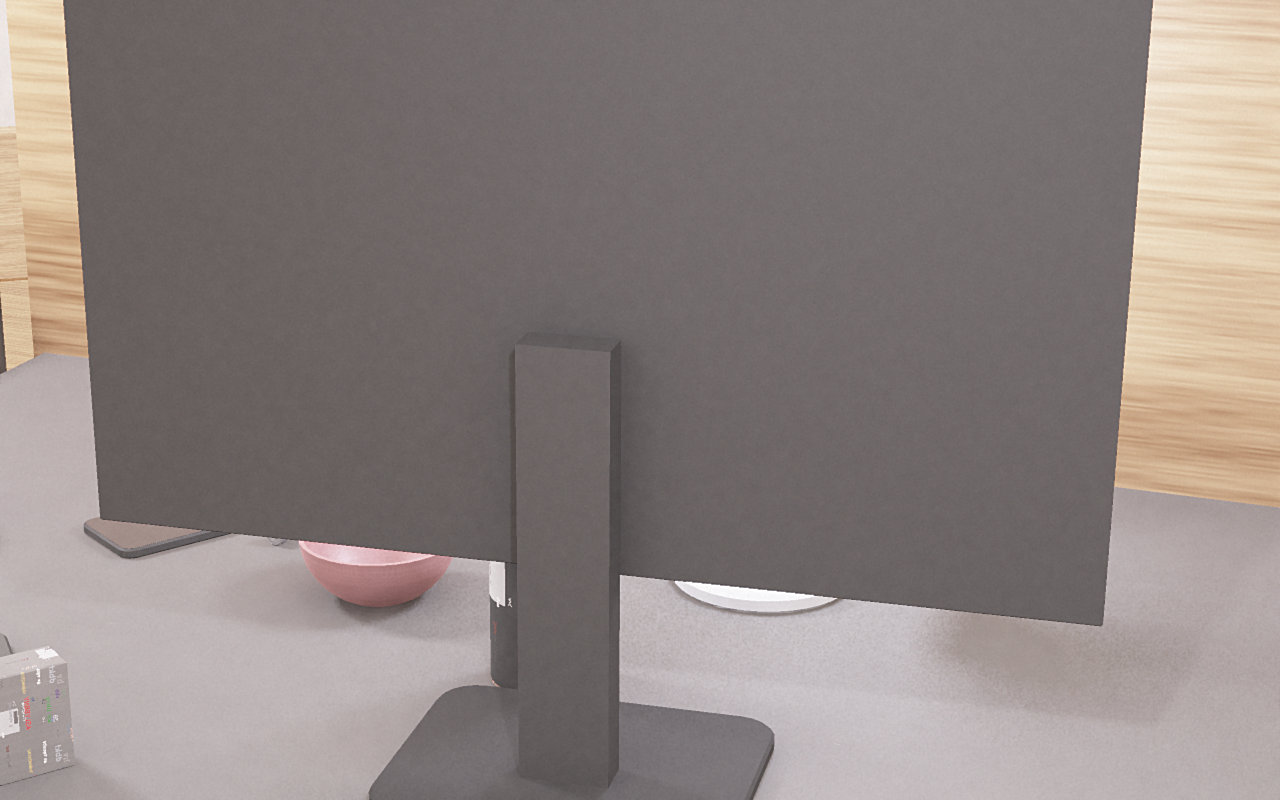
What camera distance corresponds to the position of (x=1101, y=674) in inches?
59.93

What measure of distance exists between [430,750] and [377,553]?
12.15 inches

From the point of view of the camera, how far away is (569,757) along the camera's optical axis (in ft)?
4.41

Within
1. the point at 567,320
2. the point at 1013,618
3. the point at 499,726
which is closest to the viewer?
the point at 567,320

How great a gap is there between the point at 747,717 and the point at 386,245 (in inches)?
15.05

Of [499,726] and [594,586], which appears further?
[499,726]

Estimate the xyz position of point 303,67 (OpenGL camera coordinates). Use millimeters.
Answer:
(-189, 187, -1280)

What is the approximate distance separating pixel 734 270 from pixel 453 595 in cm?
47.5

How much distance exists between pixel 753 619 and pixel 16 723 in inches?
20.27

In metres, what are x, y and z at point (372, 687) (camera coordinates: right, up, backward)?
(-0.175, -0.188, -1.494)

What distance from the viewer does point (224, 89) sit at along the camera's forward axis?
1.30 m

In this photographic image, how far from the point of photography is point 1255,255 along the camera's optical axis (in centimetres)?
176.4

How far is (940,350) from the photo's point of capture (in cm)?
124.0

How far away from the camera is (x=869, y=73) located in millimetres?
1203

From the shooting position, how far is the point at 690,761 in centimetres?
137.9

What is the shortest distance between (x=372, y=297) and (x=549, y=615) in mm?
210

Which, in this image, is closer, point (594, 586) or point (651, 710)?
point (594, 586)

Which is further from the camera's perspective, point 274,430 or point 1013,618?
point 1013,618

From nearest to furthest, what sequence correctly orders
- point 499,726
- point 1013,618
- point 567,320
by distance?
1. point 567,320
2. point 499,726
3. point 1013,618

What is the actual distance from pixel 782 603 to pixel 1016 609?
0.35 m

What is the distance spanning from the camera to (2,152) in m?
2.95

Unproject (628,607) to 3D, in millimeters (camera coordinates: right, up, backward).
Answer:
(-8, -148, -1620)

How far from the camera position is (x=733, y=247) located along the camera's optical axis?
1251 millimetres
